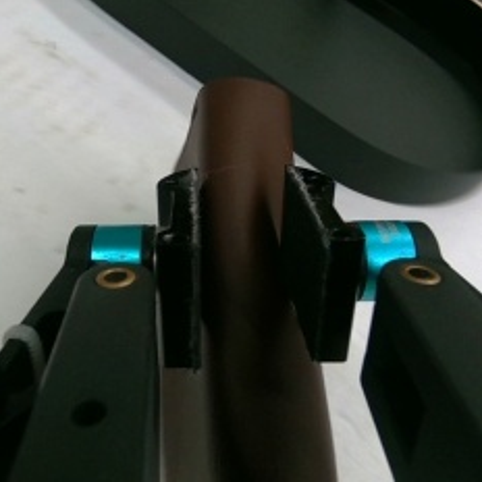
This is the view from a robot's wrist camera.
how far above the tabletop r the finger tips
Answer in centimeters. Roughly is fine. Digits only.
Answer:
7
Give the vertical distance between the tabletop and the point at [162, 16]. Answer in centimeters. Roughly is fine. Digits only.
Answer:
2
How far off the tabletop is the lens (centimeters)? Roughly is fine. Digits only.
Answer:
16
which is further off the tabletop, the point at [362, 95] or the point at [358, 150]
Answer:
point at [358, 150]
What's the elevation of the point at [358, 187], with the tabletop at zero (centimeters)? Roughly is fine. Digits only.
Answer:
0
